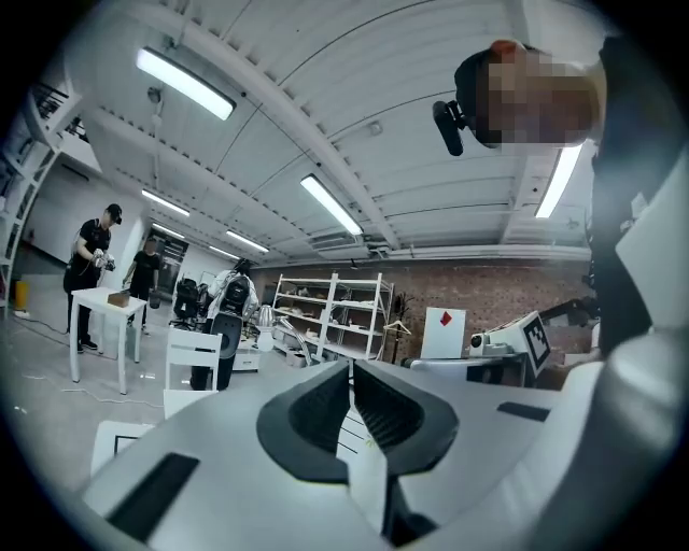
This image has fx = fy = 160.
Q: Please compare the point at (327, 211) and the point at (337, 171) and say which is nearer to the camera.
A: The point at (337, 171), I think.
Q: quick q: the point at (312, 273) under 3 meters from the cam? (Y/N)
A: N
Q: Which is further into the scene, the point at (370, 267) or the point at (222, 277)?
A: That would be the point at (370, 267).
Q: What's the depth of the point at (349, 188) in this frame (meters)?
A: Somewhere near 1.89 meters.
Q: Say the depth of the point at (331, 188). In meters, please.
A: I'd estimate 2.18 meters.
